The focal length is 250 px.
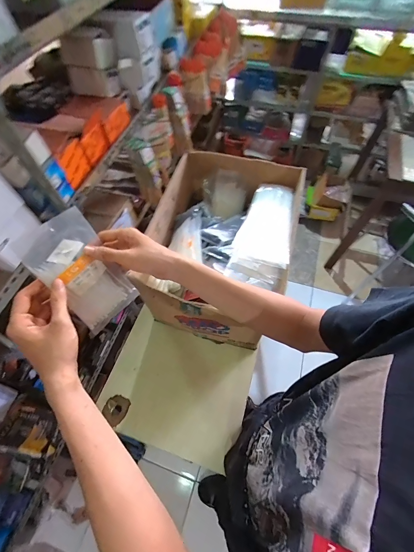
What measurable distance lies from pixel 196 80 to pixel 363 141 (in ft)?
5.119

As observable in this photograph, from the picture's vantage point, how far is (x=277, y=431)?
37.4cm

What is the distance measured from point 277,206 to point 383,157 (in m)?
1.683

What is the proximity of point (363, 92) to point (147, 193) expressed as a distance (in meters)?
1.681

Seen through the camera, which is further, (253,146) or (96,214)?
(253,146)

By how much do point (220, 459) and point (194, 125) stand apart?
129.9 cm

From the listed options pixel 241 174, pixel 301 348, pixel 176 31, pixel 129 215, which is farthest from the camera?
pixel 176 31

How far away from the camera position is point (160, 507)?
0.285 meters

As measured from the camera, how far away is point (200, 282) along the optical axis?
39.1 centimetres

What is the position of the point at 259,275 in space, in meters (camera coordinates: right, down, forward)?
(0.113, 0.000, 0.536)

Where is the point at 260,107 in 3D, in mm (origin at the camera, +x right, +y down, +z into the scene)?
(399, -1260, 1878)

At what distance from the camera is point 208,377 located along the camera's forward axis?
0.702 metres

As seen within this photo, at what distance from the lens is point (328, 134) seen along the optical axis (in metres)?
1.948

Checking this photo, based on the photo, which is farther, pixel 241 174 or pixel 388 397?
pixel 241 174

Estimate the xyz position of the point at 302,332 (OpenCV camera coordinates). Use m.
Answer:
(0.152, 0.090, 0.399)

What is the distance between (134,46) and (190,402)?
101.1 centimetres

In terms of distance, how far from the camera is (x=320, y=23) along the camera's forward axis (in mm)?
1333

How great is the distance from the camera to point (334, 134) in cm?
194.8

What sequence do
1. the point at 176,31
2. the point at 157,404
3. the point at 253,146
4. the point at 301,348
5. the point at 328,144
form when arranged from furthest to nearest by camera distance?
the point at 253,146
the point at 328,144
the point at 176,31
the point at 157,404
the point at 301,348

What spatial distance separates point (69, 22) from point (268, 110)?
1716 millimetres

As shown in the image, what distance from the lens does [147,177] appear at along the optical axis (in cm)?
84.9

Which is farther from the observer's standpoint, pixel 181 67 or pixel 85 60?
pixel 181 67

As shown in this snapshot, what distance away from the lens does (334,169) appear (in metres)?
2.088
